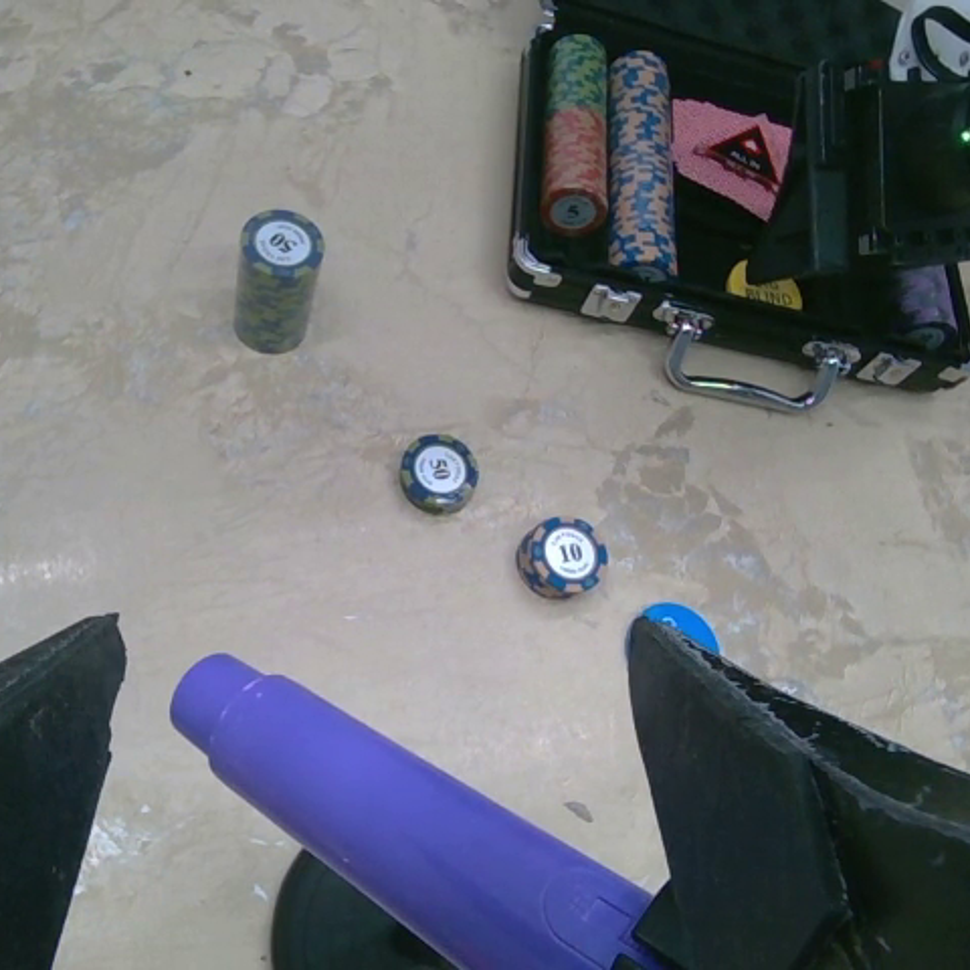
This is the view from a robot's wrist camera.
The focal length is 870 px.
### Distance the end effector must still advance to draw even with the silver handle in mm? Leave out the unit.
317

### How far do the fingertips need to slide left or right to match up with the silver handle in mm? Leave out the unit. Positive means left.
-251

